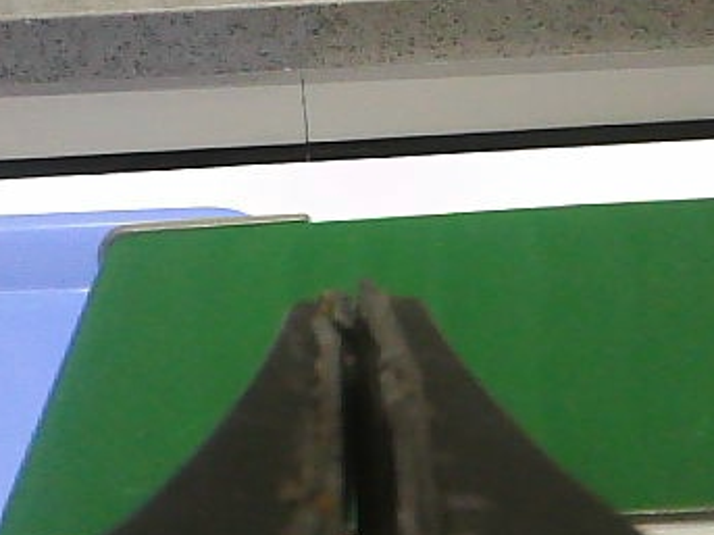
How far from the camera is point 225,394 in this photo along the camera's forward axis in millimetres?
307

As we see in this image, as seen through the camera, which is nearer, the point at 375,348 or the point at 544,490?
the point at 544,490

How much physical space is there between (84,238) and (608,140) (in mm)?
295

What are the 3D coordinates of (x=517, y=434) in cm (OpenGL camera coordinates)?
(1.3, -1.3, -8.4)

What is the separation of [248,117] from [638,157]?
0.212m

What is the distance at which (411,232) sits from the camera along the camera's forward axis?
1.217 ft

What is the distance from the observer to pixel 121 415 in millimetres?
303

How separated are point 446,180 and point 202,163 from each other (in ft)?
0.470

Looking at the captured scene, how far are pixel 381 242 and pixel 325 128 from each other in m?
0.216

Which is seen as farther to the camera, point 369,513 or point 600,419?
point 600,419

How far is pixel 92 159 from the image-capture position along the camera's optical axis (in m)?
0.578

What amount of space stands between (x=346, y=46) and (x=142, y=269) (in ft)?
0.725

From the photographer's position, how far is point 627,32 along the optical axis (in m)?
0.532

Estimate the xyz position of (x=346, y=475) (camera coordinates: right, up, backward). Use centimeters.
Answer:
(-0.1, -1.7, -8.8)

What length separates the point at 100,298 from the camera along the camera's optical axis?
34.9 centimetres

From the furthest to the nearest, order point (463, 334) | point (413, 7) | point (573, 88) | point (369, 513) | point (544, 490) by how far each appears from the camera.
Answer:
point (573, 88) > point (413, 7) > point (463, 334) > point (369, 513) > point (544, 490)

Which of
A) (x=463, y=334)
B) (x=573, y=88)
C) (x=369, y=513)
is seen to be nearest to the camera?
(x=369, y=513)

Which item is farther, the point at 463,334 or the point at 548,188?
the point at 548,188

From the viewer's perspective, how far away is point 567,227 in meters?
0.368

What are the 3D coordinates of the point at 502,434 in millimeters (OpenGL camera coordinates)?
(12, -13, -84)

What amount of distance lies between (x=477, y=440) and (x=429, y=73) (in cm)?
48.1

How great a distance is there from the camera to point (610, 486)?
26.8 centimetres

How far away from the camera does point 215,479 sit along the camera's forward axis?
7.7 centimetres
